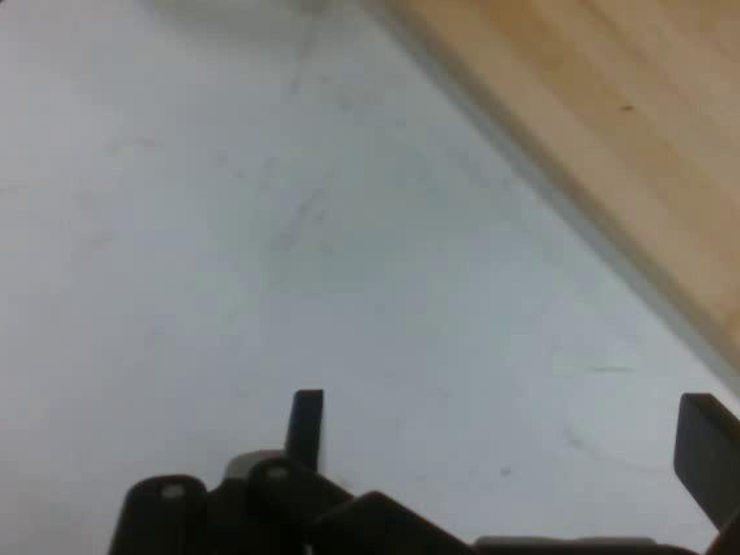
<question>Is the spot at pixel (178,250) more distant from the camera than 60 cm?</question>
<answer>no</answer>
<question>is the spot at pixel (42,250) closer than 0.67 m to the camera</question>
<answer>yes</answer>
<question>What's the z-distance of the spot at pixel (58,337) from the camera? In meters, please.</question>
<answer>0.35 m</answer>
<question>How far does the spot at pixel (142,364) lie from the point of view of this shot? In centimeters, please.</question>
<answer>35 cm</answer>
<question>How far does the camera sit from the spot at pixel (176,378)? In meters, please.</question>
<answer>0.35 m</answer>
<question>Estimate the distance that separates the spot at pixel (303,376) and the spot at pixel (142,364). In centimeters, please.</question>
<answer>7 cm</answer>
